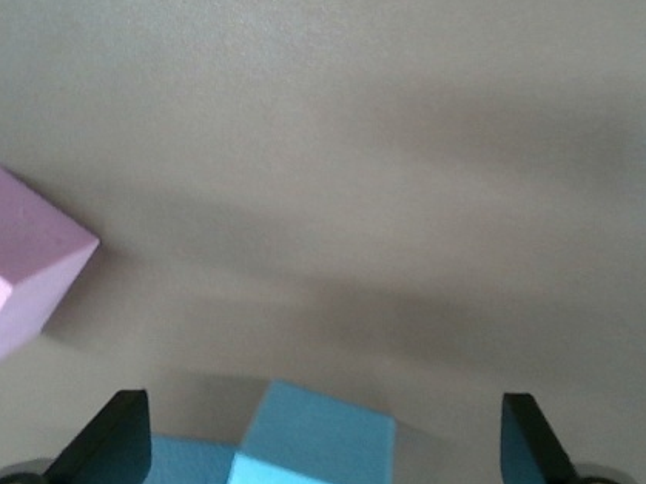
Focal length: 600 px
The front-to-back separation from pixel 450,59 back to pixel 467,466 is 4.9 centimetres.
The difference in camera distance, pixel 173,312 minus pixel 199,26, is 3.8 centimetres.
The estimated depth of pixel 404,373 from the camera is 27.6 centimetres.
Relative to the camera, pixel 13,6 sits at a depth of 25.6 centimetres.
The vector from pixel 13,6 to pixel 450,59 has a length of 18.7 centimetres.
The distance from the camera to pixel 464,165 comes out to 24.6 centimetres.
The actual distance between pixel 173,312 and pixel 467,466 is close to 15.6 centimetres.
